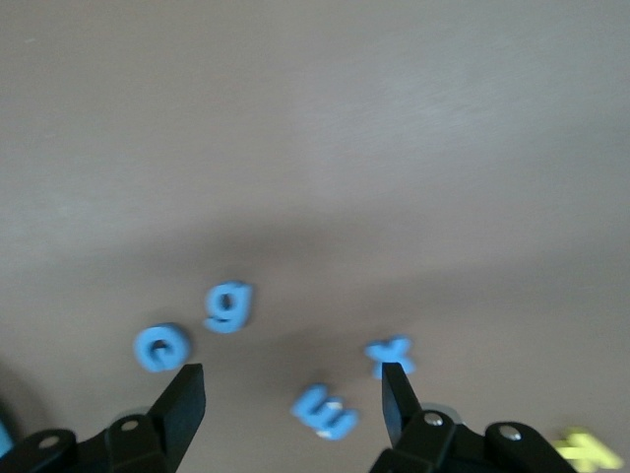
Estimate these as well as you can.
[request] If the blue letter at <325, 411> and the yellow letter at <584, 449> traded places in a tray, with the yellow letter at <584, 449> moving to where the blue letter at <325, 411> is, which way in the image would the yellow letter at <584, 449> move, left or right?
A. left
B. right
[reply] A. left
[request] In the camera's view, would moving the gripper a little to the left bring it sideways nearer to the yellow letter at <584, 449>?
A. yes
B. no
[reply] B. no
